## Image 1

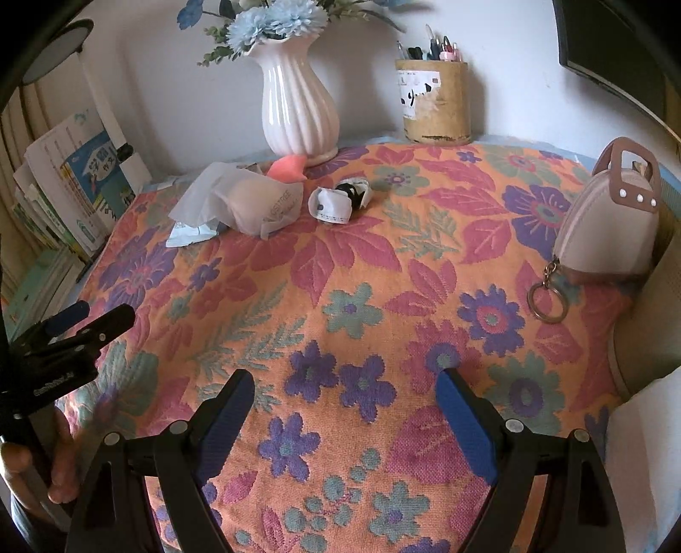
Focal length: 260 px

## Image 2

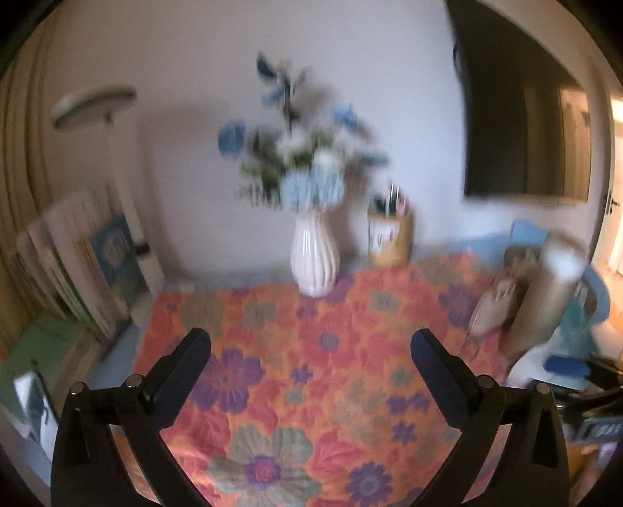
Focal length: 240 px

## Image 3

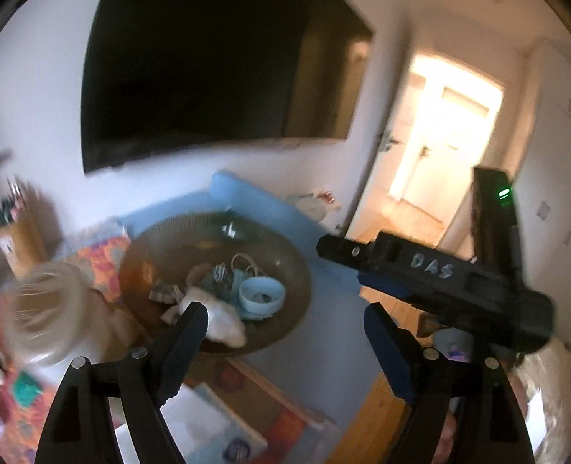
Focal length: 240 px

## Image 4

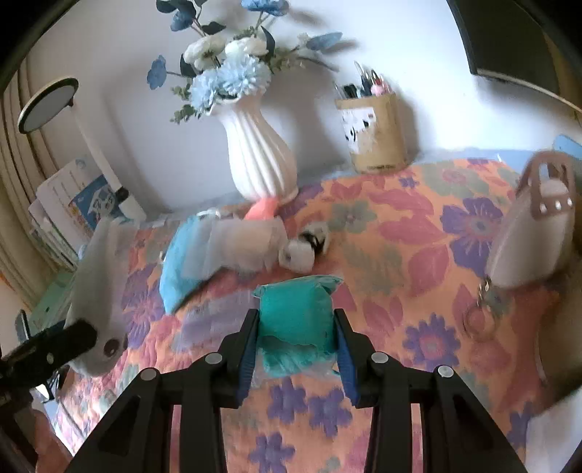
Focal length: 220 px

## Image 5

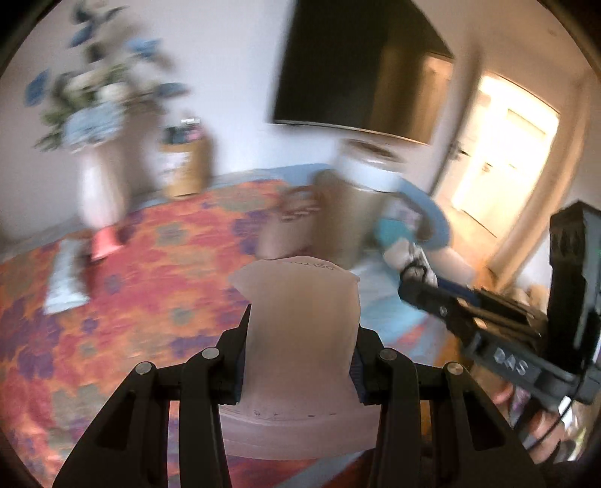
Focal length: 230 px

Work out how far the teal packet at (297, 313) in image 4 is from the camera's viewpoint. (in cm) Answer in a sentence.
The distance from the camera to the teal packet at (297, 313) in image 4 is 11 centimetres.
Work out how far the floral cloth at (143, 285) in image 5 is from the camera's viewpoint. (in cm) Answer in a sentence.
By my estimate, the floral cloth at (143, 285) in image 5 is 26 centimetres from the camera.
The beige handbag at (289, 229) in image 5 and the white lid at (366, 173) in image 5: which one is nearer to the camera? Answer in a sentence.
Of the two, the beige handbag at (289, 229) in image 5 and the white lid at (366, 173) in image 5, the one nearest the camera is the white lid.
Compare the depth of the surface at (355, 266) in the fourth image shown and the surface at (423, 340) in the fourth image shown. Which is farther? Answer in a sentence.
Measured from the camera, the farther of the surface at (355, 266) in the fourth image shown and the surface at (423, 340) in the fourth image shown is the surface at (355, 266) in the fourth image shown.
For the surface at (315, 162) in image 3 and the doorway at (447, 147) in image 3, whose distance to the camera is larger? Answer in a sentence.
Measured from the camera, the farther of the surface at (315, 162) in image 3 and the doorway at (447, 147) in image 3 is the doorway at (447, 147) in image 3.
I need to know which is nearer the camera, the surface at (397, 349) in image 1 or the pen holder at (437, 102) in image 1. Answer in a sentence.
Checking the surface at (397, 349) in image 1 against the pen holder at (437, 102) in image 1, the one with less depth is the surface at (397, 349) in image 1.
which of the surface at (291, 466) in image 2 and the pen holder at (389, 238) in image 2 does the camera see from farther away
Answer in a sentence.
Of the surface at (291, 466) in image 2 and the pen holder at (389, 238) in image 2, the more distant from the viewpoint is the pen holder at (389, 238) in image 2.
